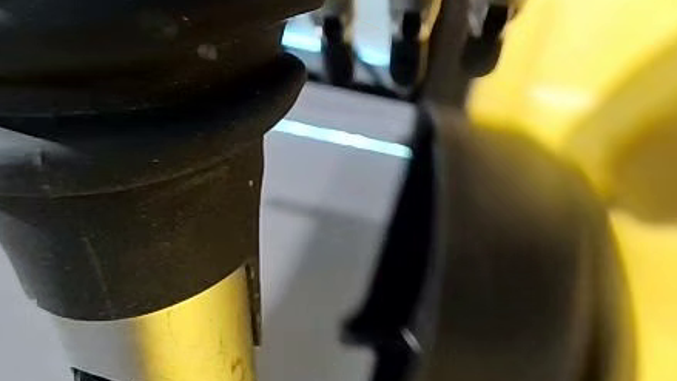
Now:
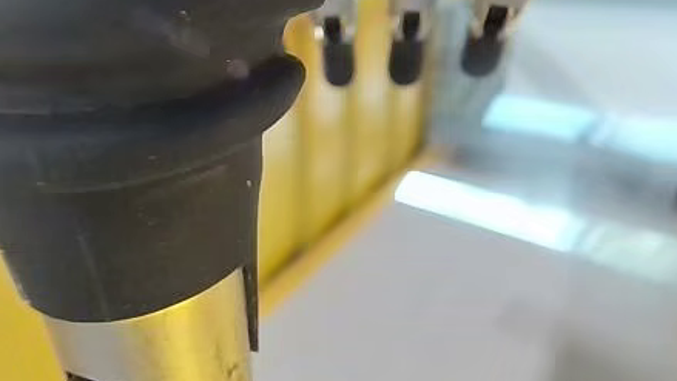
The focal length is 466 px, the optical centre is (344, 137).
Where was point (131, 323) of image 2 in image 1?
on the gripper
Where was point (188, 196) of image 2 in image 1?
on the gripper
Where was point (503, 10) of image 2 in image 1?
on the gripper
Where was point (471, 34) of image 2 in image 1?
on the gripper
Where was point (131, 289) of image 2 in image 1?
on the gripper
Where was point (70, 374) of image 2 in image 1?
on the gripper
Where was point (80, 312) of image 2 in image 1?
on the gripper
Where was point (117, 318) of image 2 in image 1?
on the gripper
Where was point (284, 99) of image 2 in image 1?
on the gripper
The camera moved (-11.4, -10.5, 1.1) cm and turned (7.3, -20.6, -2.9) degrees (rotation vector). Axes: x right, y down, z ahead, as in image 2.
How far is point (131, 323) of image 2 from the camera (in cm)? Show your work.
Match in image 1: it moves with the camera, so can't triangulate
Depth: about 6.7 cm
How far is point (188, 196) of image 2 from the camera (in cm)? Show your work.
Match in image 1: it moves with the camera, so can't triangulate
Depth: about 6.2 cm
